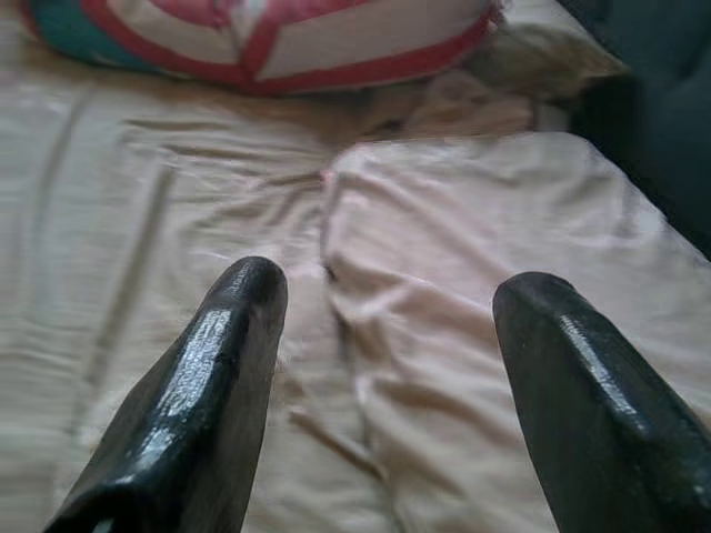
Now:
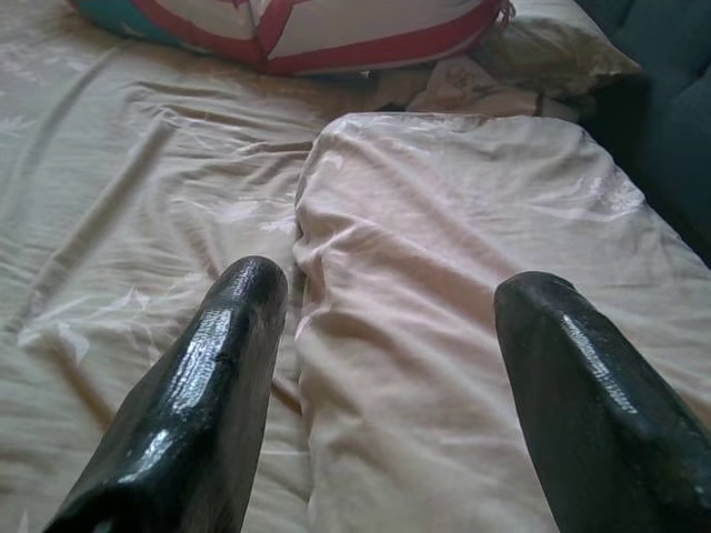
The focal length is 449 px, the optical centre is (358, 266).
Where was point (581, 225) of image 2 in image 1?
[613, 254]
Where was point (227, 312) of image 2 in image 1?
on the gripper
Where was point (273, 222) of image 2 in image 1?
[299, 266]
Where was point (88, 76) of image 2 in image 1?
[71, 118]
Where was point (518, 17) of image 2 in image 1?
[507, 24]
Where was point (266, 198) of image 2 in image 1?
[285, 239]
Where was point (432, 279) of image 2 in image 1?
[495, 336]
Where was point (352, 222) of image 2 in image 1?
[401, 280]
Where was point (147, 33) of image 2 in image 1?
[122, 62]
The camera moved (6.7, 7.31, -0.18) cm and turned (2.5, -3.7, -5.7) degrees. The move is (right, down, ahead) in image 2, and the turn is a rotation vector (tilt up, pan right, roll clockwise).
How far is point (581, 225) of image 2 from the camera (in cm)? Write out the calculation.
Same point in image 1: (613, 254)
Lens distortion: small
With the camera's turn undone = (613, 254) rotated by (-2.5, 3.7, 5.7) degrees = (652, 301)
Disparity in y = 301 - 225 = 76 px
Pixels from centre = 301 - 266 = 35 px
Depth = (focal length * move down - pixels from centre * move ahead) / disparity = (449 * 7.31 - 35 * (-0.18)) / 76 = (3282.19 - (-6.3)) / 76 = 3288.49 / 76 = 43.3 cm
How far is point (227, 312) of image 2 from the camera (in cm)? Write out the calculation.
Same point in image 1: it moves with the camera, so can't triangulate
Depth: about 7.4 cm
